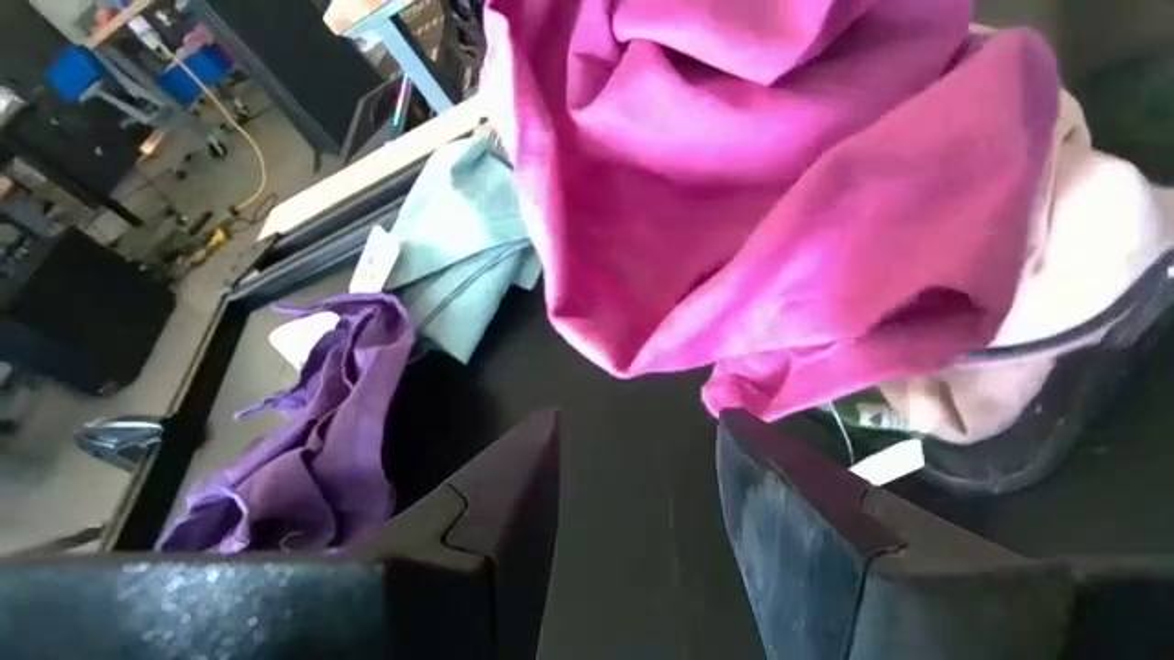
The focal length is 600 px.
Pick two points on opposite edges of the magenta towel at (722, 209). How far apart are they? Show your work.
True span ≈ 12.5 cm
Edge pixels: (523, 209), (1030, 209)
Span in the image = 1030 - 523 = 507 px
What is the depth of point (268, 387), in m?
0.455
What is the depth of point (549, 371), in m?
0.319
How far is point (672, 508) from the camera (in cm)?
24.2
